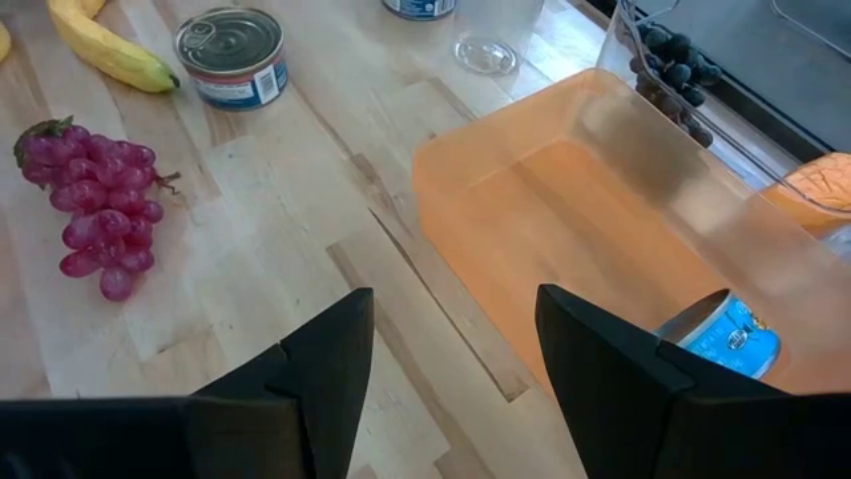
the orange tray at pixel (533, 212) horizontal side vs hand = Right.
gripper advance to level with the orange tray at pixel (533, 212) = 23 cm.
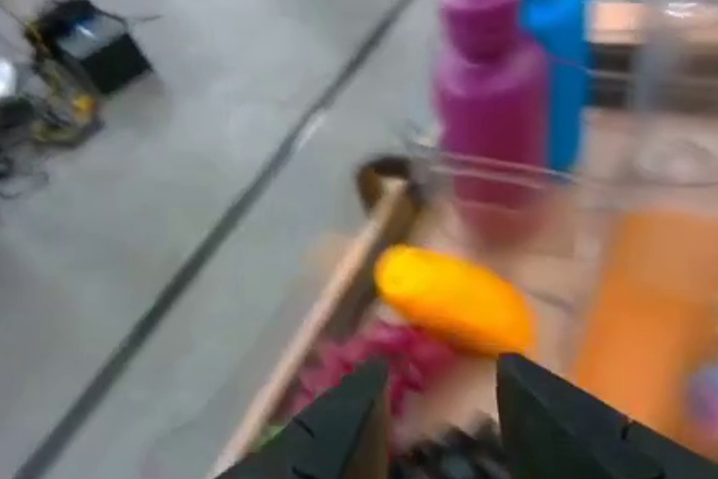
gripper advance to level with the grapes at pixel (423, 354) = 21 cm.
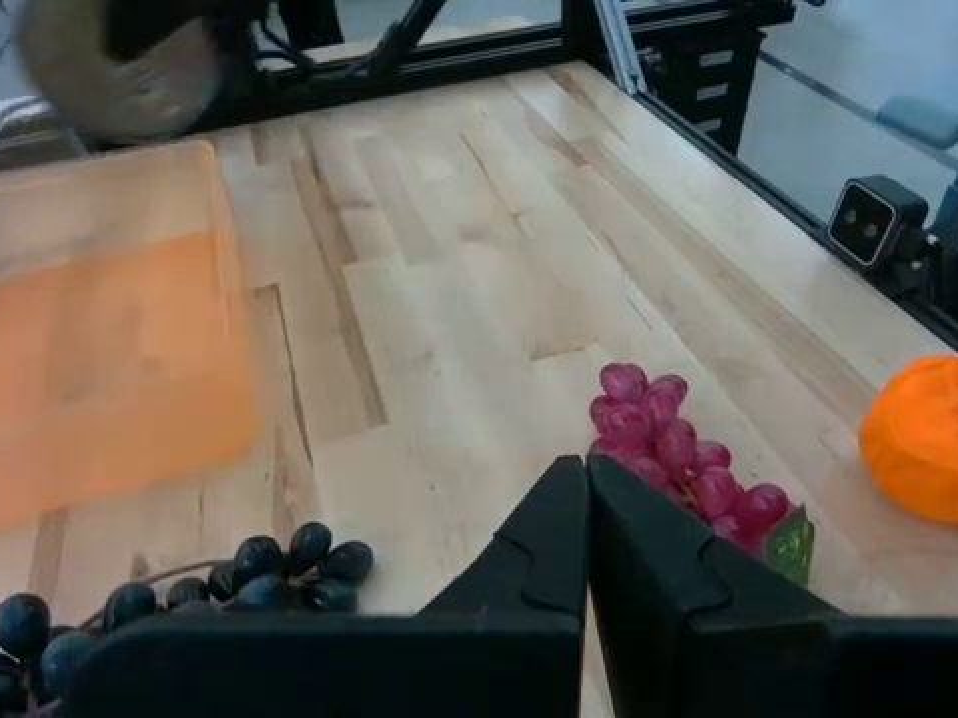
gripper advance to level with the orange = 14 cm.
